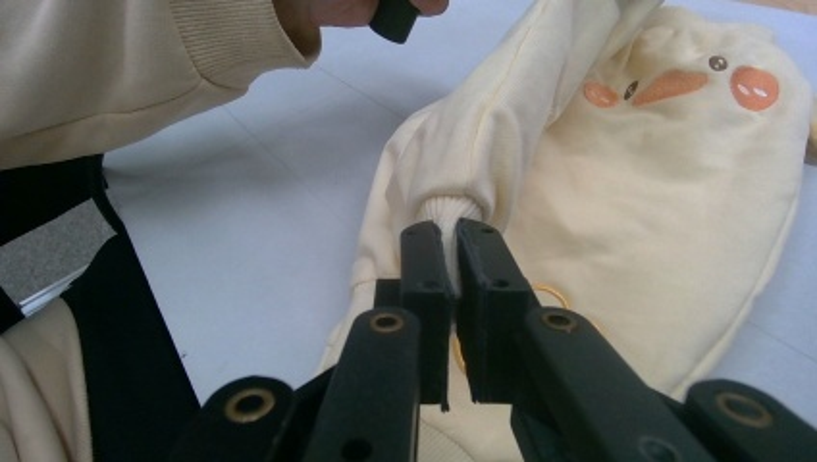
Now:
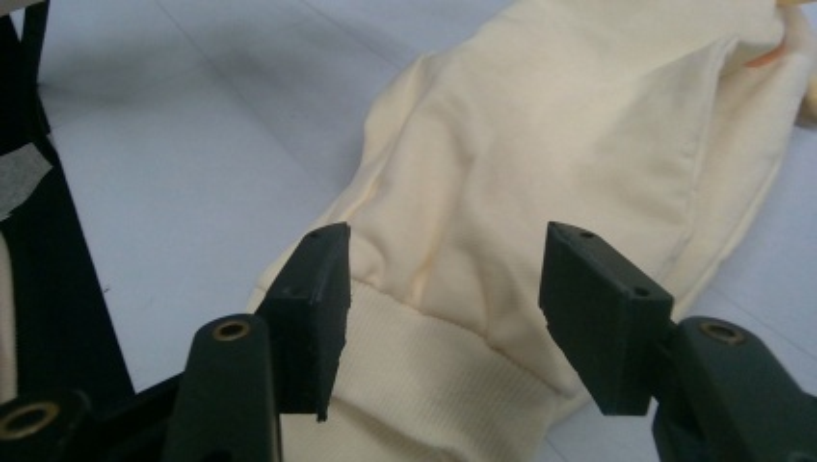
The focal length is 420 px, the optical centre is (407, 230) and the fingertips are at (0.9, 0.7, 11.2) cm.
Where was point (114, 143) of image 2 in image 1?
[176, 218]
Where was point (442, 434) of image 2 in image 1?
out of view
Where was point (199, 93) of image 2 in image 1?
[248, 166]
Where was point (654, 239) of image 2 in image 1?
[688, 285]
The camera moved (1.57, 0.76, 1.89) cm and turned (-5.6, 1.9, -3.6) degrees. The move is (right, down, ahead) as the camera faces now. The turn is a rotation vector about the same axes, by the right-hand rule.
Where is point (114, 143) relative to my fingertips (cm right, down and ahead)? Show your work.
Match in image 1: (176, 218)
Lens distortion: small
Corrected for the turn = (176, 218) rotated by (5.6, -1.9, 3.6) degrees = (158, 161)
Parallax in x = 158 - 114 = 44 px
Pixels from centre = 158 - 407 = -249 px
Depth = (focal length * move right - pixels from centre * move ahead) / parallax = (420 * 1.57 - (-249) * 1.89) / 44 = (659.4 - (-470.61)) / 44 = 1130.01 / 44 = 25.7 cm
Right of the camera ≈ -18.1 cm
Down from the camera ≈ -5.4 cm
From the fingertips = (right, down, depth) - fingertips = (-18.1, -5.4, 25.7) - (0.9, 0.7, 11.2) = (-19.0, -6.1, 14.5) cm
Is that point where the fingertips would close? no
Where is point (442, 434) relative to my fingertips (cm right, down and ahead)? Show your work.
Match in image 1: out of view, so can't triangulate
Depth ≈ 13.7 cm
Right of the camera = (x - centre x) * depth / focal length = (442 - 407) * 13.7 / 420 = 1.1 cm
Down from the camera = (y - centre y) * depth / focal length = (434 - 230) * 13.7 / 420 = 6.7 cm
From the fingertips = (right, down, depth) - fingertips = (1.1, 6.7, 13.7) - (0.9, 0.7, 11.2) = (0.2, 6.0, 2.5) cm
Is that point where the fingertips would close? no
